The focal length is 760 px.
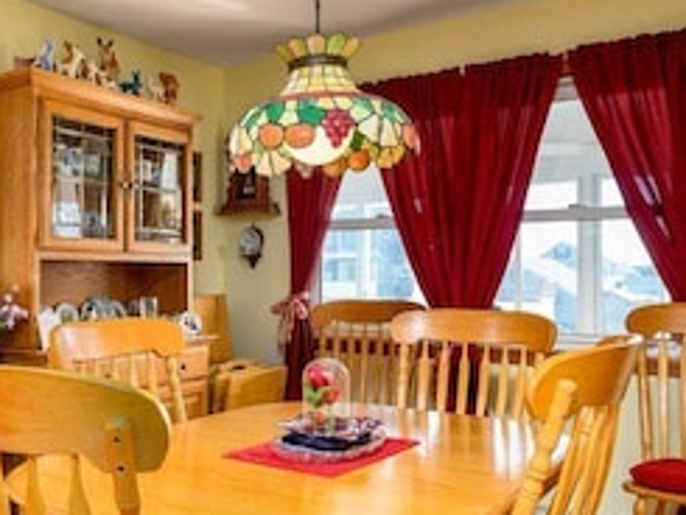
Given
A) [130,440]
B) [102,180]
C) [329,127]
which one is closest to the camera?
[130,440]

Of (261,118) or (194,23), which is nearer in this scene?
(261,118)

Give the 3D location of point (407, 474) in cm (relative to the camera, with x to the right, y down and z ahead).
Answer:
(12, 48, 171)

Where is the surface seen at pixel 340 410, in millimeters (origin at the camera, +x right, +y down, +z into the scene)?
(-26, 437, 2198)

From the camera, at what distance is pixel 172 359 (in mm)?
2249

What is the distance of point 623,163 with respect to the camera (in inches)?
133

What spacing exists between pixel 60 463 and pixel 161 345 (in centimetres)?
70

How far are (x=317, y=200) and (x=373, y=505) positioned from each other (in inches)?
106

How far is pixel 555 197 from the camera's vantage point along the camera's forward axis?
3676mm

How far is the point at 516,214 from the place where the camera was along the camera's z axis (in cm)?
356

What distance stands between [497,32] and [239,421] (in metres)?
2.34

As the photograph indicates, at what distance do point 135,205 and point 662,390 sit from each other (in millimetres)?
2234

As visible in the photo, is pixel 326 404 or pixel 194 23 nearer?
pixel 326 404

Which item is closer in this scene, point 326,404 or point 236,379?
point 326,404

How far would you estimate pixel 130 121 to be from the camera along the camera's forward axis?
3.29 meters

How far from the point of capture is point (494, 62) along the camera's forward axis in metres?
3.66

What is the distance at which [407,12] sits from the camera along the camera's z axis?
12.1ft

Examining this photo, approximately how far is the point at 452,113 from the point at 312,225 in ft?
2.92

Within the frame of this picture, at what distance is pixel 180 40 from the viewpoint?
3888 mm

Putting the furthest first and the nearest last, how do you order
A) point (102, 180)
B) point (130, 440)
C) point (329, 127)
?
point (102, 180), point (329, 127), point (130, 440)

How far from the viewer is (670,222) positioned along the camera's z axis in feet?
10.8

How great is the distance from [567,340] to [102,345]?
224 cm

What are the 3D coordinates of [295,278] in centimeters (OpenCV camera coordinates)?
(-29, 12, 409)
